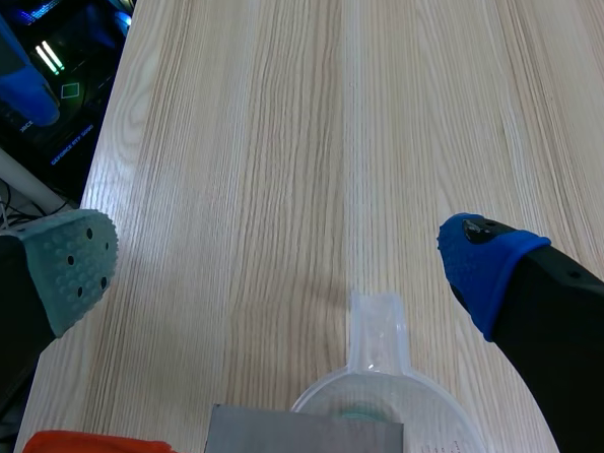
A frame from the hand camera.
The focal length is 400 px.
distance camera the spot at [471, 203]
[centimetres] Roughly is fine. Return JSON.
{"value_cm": 32}
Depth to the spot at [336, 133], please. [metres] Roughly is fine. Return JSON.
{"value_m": 0.35}
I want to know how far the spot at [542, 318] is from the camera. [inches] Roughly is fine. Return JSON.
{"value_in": 3}
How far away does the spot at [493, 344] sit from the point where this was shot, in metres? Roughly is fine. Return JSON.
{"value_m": 0.27}
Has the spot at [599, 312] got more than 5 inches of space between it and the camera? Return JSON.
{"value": false}
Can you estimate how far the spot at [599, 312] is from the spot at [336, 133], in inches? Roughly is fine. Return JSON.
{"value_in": 12}
